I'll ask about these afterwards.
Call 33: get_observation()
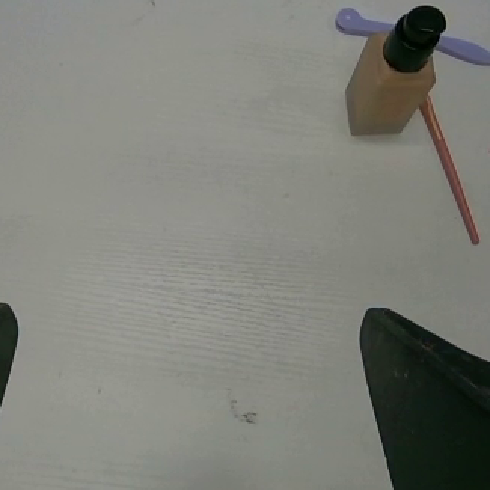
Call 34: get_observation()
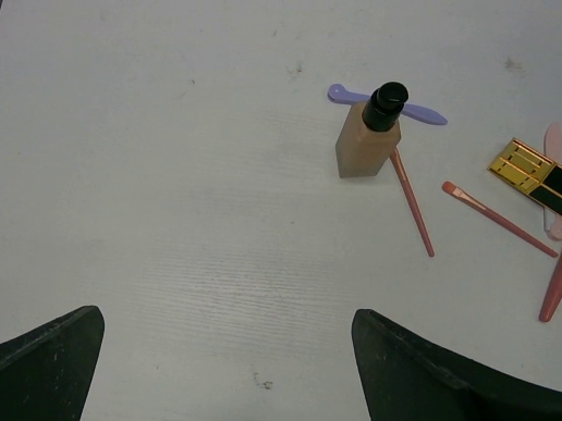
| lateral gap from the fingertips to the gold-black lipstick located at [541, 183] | right: 238 millimetres |
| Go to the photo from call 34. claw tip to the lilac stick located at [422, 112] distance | 309 millimetres |
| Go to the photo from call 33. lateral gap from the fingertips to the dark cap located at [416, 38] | right: 101 millimetres |
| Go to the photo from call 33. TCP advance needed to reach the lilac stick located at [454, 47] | 255 millimetres |
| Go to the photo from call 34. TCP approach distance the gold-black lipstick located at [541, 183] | 178 millimetres |
